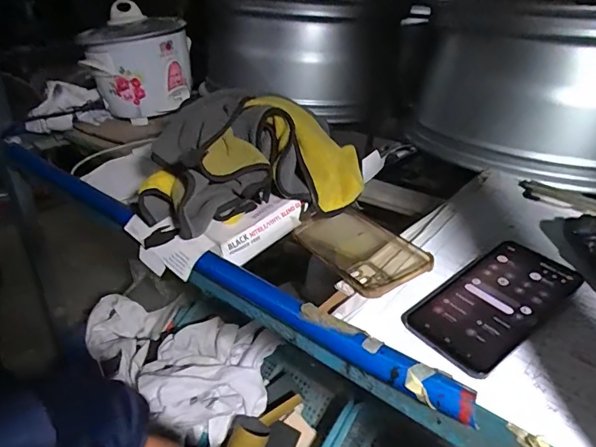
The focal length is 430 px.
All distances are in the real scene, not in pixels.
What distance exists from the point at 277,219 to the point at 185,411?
0.500 metres

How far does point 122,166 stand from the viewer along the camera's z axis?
0.696 meters

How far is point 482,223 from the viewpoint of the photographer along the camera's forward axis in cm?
50.5

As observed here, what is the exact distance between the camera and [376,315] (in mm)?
405

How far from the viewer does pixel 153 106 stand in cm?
79.2

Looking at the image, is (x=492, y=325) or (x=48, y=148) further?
(x=48, y=148)

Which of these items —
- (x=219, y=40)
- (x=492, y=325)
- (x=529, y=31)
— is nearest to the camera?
(x=492, y=325)

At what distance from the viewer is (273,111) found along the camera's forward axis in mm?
487

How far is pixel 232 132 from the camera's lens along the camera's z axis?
0.478m

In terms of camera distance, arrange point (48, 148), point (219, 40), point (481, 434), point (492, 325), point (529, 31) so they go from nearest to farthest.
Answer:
point (481, 434), point (492, 325), point (529, 31), point (48, 148), point (219, 40)

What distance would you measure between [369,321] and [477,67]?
62.4cm

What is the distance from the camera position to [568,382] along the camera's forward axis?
0.348 meters

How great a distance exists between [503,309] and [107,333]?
2.982 feet

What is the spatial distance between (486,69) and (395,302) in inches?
23.27

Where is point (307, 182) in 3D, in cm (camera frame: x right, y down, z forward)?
(1.1, -4.8, 50.8)

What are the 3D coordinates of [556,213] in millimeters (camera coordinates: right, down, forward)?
(289, -11, 513)

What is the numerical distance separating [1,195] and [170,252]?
1.801 meters

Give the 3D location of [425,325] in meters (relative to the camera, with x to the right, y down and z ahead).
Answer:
(0.111, 0.089, 0.388)

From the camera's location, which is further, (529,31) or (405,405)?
(529,31)

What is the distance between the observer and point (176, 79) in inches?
30.78

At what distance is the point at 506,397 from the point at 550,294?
0.126 meters

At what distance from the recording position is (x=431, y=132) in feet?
2.901

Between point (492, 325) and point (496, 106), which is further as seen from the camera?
point (496, 106)
